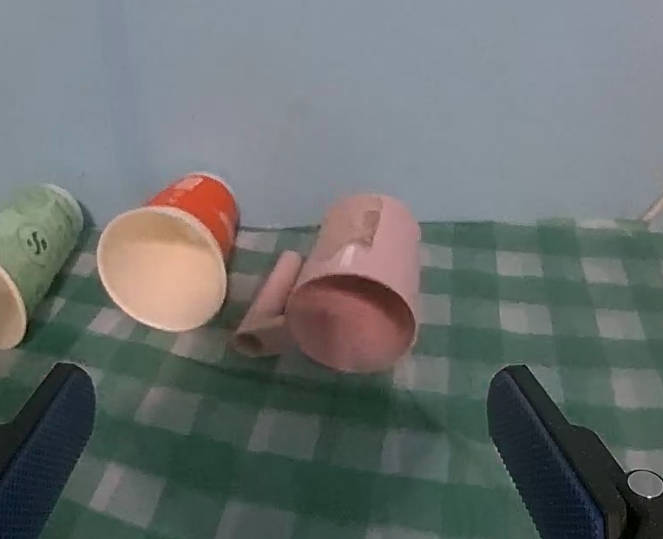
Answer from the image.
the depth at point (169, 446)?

27.3 centimeters

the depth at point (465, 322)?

34.4 centimeters

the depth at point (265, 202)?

43.2 centimeters

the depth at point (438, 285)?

37.6 centimeters

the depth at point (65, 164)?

42.1 centimeters

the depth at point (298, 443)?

27.6 centimeters

